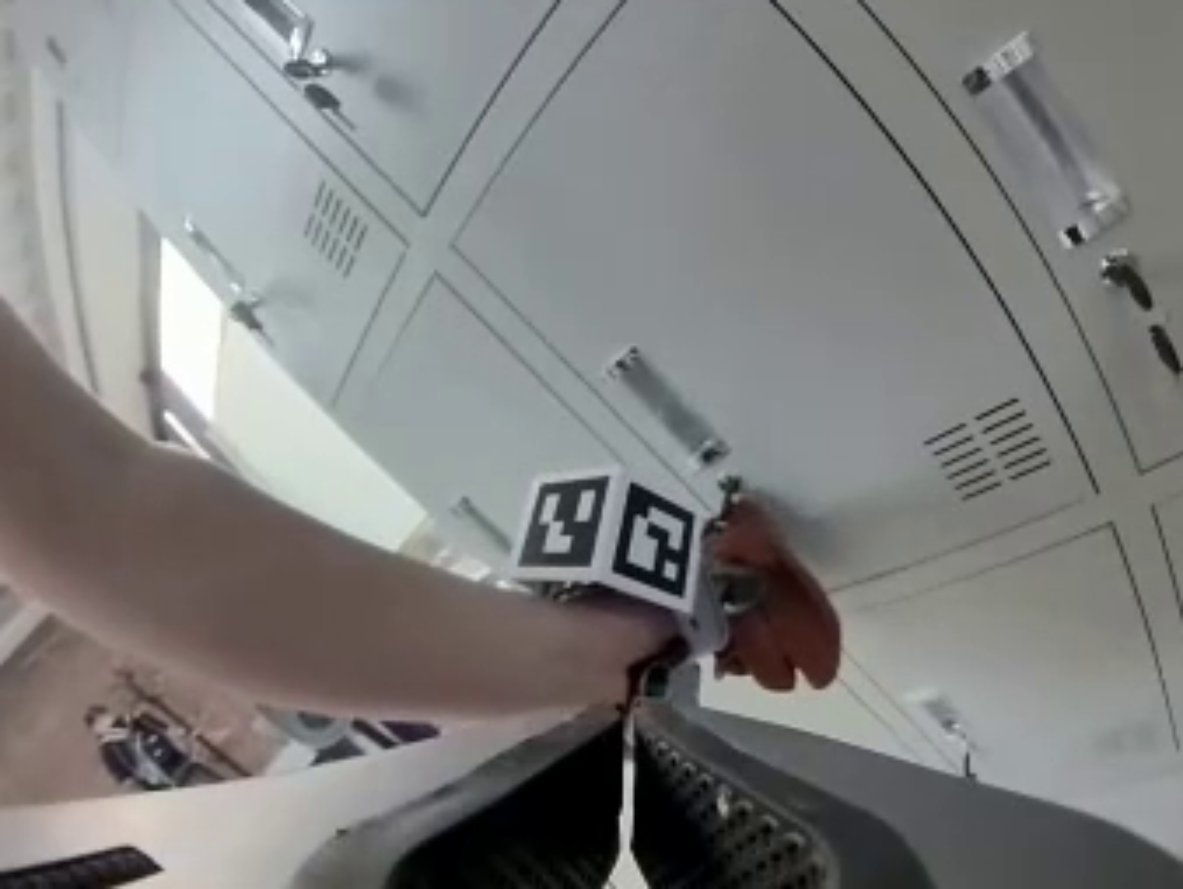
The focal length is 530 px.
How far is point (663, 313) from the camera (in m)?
0.33
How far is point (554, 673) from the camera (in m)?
0.24
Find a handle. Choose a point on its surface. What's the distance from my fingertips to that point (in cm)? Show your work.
Where the fingertips would meet: at (579, 701), depth ≈ 10.7 cm
Handle: at (628, 365), depth ≈ 36.8 cm
Ahead = object depth - fingertip depth = 36.8 - 10.7 = 26.1 cm
Right of the fingertips ≈ 1.8 cm
Down from the fingertips ≈ -11.4 cm
Distance = √(ahead² + right² + down²) = √(26.1² + 1.8² + (-11.4)²) = 28.5 cm
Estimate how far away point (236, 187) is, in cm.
41.0
